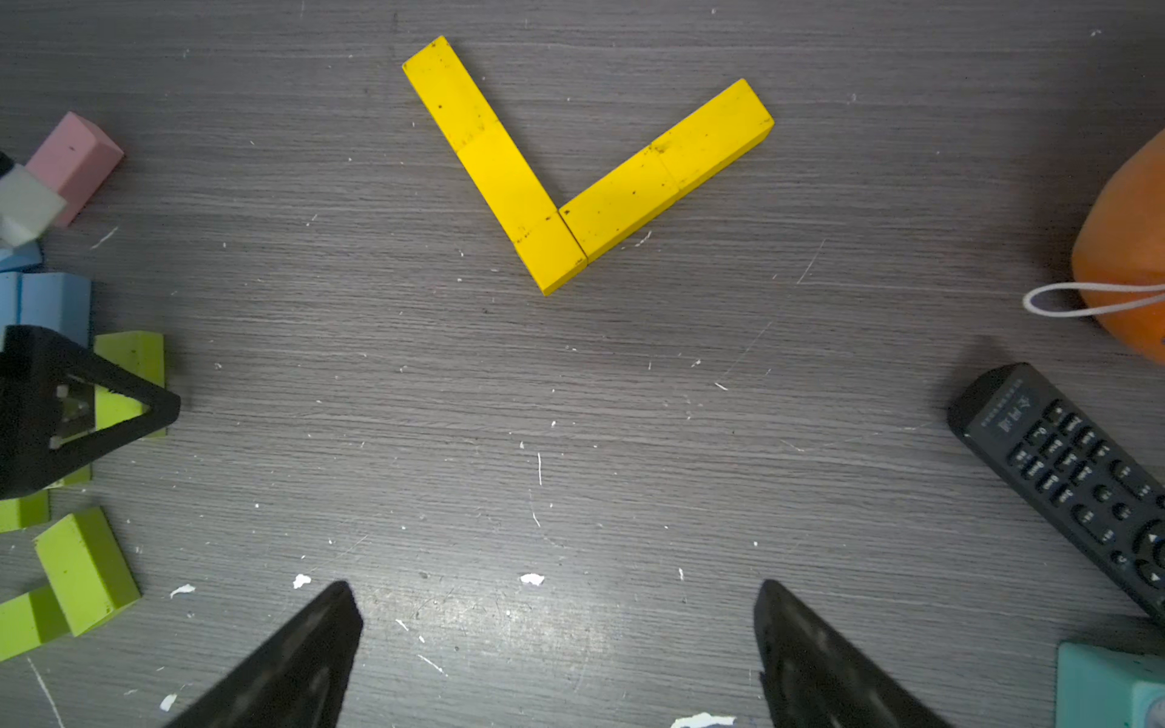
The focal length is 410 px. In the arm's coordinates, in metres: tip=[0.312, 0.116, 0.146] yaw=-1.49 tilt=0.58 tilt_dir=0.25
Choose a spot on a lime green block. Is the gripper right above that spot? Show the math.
Lime green block: at (99, 577)
Going straight down, the gripper lands at: (594, 491)
Error right in the picture: about -0.283 m
Error up in the picture: about -0.048 m
Picture right, in the arm's axes = (cos(yaw), sin(yaw)) = (cos(-1.49), sin(-1.49)) = (0.081, -0.997)
Picture up, in the arm's axes = (-sin(yaw), cos(yaw)) = (0.997, 0.081)
Move = error right * picture right + error up * picture up = -0.283 * (0.081, -0.997) + (-0.048) * (0.997, 0.081) = (-0.071, 0.278) m
New position = tip + move = (0.312, 0.116) + (-0.071, 0.278) = (0.241, 0.394) m
Distance to move = sqrt((-0.071)^2 + 0.278^2) = 0.287 m
Lined up (within 0.02 m)? 0.287 >= 0.02, so no
